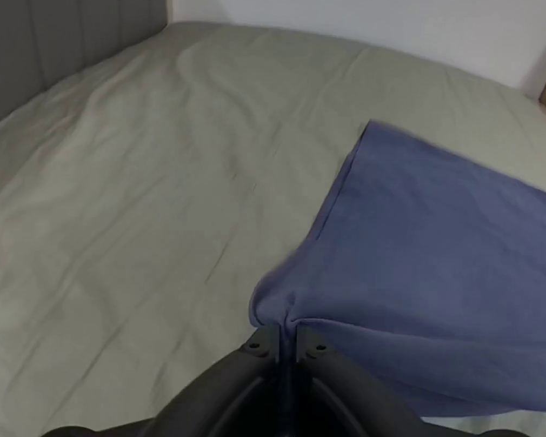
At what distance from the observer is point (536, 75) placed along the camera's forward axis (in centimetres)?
82.5

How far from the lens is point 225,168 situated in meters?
0.368

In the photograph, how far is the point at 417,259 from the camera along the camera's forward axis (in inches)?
11.00

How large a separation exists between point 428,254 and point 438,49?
0.983 m

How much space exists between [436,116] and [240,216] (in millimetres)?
472

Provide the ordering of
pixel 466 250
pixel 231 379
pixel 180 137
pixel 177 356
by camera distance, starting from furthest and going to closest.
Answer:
1. pixel 180 137
2. pixel 466 250
3. pixel 177 356
4. pixel 231 379

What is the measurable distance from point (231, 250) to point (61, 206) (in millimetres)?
211

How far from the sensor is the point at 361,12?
866mm

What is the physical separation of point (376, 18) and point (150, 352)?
111.9cm

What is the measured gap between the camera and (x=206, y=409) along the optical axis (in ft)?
0.209

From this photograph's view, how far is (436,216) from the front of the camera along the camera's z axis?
0.324 metres

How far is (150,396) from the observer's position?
0.187 m

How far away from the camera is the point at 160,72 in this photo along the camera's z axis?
1.892ft

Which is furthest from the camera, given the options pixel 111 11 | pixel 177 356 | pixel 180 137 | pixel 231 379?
pixel 111 11

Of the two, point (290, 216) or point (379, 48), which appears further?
point (379, 48)

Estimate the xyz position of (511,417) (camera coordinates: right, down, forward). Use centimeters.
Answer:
(18.6, 16.6, 16.3)

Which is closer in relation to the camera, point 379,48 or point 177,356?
point 177,356

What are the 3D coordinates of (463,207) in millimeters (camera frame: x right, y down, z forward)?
(239, -11, 339)

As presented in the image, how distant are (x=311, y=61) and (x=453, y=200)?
514mm

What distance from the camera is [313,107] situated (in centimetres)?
50.1

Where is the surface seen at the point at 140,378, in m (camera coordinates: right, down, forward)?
(-0.098, 0.118, 0.195)

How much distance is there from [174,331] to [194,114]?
34.2 centimetres
